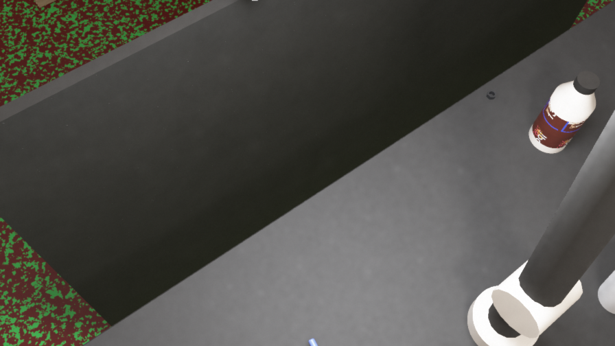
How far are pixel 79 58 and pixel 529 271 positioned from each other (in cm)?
159.2

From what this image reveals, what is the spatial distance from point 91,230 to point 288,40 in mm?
458

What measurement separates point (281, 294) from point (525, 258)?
1.118ft

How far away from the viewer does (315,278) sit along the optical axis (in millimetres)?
831

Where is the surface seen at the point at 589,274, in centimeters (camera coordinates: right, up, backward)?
(38.7, -13.9, -84.5)

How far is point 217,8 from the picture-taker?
0.821m

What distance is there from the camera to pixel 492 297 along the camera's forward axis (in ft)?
2.295

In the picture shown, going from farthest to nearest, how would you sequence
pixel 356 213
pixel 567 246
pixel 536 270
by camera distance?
pixel 356 213 → pixel 536 270 → pixel 567 246

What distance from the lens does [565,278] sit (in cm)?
59.1

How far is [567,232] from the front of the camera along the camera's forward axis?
53.7 centimetres

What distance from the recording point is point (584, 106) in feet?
2.744

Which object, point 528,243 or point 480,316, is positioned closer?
point 480,316

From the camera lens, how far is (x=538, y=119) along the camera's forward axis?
2.991 ft

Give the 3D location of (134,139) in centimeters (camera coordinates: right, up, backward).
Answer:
(-25.8, 5.0, -92.2)

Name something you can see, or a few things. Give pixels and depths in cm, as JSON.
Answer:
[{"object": "bottle", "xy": [565, 113], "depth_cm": 84.8}]

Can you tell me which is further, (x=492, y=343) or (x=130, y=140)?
(x=130, y=140)

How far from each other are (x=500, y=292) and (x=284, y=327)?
27.8cm

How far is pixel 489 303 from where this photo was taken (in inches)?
30.94
